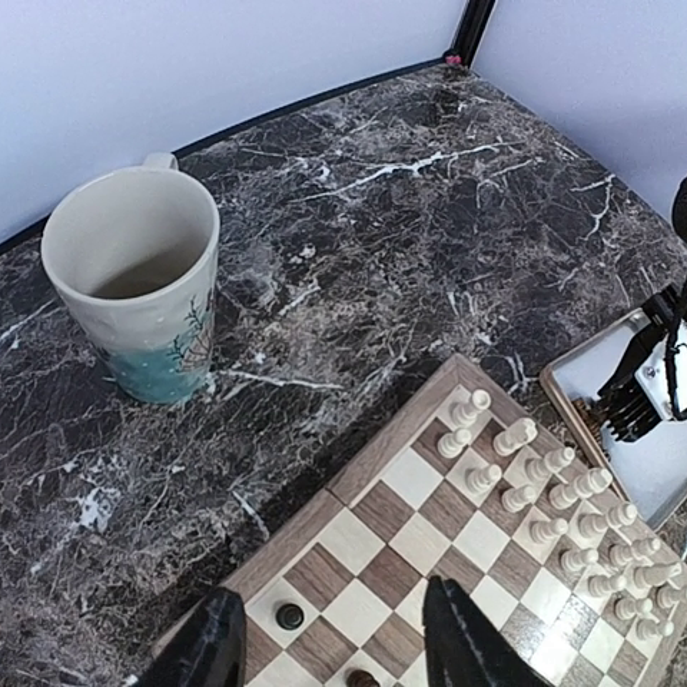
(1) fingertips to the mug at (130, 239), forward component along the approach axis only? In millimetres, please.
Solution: 215 millimetres
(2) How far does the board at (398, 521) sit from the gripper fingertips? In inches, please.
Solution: 8.0 inches
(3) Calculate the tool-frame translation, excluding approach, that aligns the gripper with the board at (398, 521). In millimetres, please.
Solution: right by 42 millimetres, down by 126 millimetres
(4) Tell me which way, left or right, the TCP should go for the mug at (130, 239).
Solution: left
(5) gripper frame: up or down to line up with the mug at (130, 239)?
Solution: up
